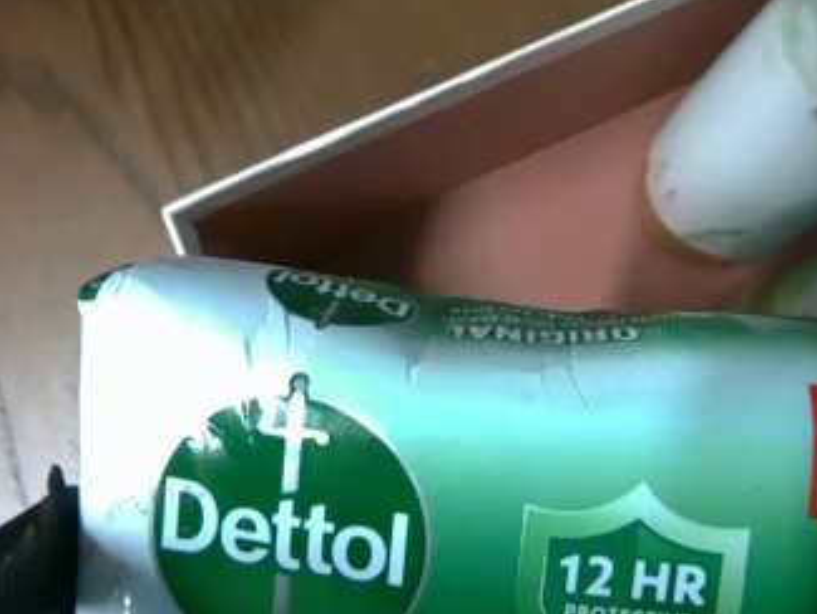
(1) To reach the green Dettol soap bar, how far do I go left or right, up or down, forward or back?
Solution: 0.1 centimeters left / 2.0 centimeters up / 1.4 centimeters back
